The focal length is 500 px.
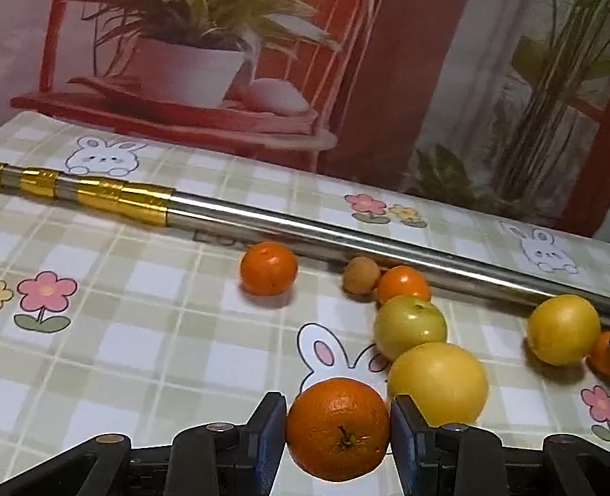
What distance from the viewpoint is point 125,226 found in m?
0.37

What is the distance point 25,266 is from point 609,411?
1.474 feet

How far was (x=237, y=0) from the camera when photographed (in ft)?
1.86

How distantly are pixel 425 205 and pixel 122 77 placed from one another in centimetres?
43.2

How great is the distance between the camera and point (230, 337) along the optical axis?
1.006 ft

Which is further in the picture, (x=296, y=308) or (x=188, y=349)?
(x=296, y=308)

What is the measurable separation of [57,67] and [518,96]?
65.5 cm

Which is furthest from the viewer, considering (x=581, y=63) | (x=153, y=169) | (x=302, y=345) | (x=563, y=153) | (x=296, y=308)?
(x=563, y=153)

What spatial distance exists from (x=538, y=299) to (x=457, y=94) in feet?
1.24

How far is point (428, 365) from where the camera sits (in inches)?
10.03

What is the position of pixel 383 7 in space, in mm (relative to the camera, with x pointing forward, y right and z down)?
(581, 95, -311)

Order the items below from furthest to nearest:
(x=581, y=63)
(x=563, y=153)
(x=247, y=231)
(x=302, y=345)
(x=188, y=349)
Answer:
(x=563, y=153)
(x=581, y=63)
(x=247, y=231)
(x=302, y=345)
(x=188, y=349)

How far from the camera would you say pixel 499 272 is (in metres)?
0.39

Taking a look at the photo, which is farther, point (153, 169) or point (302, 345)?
point (153, 169)

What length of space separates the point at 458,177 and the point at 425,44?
220 mm

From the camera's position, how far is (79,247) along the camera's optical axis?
34.0 cm

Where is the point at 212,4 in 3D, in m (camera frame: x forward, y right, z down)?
(0.567, -0.120, -0.309)

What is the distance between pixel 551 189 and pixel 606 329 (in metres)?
0.41

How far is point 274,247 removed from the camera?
1.109ft

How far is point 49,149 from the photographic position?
1.461ft

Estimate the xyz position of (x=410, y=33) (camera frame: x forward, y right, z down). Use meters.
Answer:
(0.603, 0.135, -0.286)

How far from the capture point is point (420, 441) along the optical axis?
10.5 cm

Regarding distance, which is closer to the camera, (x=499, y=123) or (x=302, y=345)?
(x=302, y=345)
